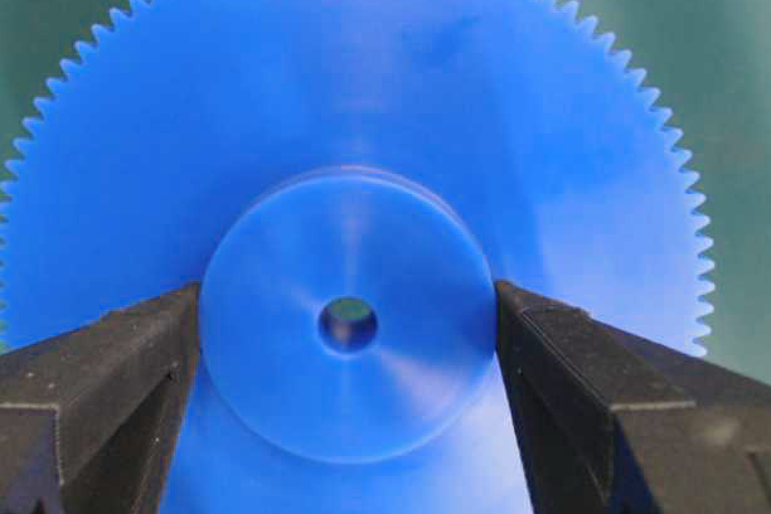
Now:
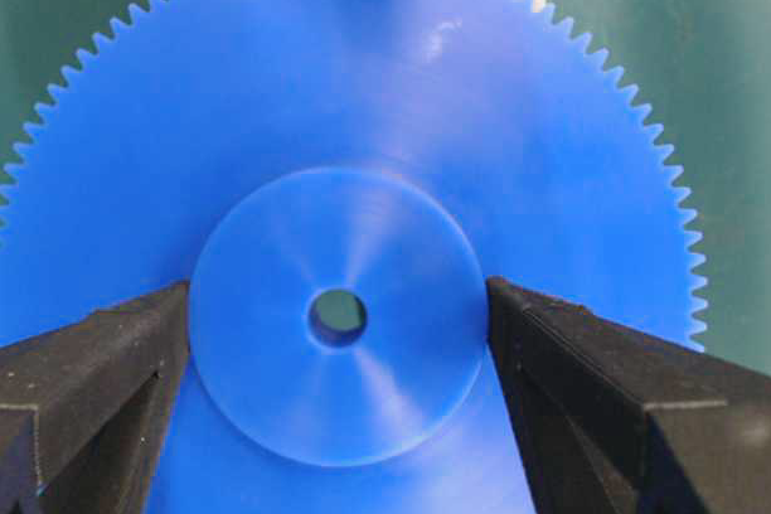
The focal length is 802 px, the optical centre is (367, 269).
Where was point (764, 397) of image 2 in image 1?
on the gripper
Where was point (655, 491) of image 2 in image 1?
on the gripper
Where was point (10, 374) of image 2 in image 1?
on the gripper
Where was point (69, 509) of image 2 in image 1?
on the gripper
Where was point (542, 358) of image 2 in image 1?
on the gripper
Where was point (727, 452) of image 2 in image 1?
on the gripper
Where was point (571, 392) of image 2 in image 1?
on the gripper
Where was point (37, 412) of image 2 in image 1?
on the gripper
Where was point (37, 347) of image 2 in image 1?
on the gripper
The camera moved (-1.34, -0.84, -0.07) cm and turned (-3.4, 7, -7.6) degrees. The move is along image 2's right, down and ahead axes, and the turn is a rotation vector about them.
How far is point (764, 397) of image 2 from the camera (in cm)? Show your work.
In image 1: it moves with the camera, so can't triangulate
Depth: about 9.6 cm
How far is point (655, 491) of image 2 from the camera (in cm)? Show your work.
In image 1: it moves with the camera, so can't triangulate
Depth: about 8.9 cm
